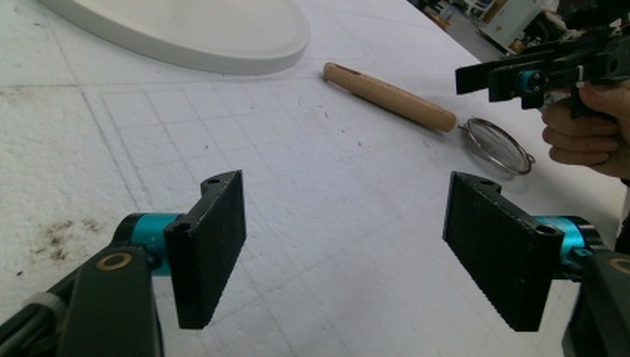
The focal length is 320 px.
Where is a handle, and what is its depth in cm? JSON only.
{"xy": [401, 101], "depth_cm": 26.4}
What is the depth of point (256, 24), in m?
0.246
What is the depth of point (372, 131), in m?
0.240
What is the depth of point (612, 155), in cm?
27.7
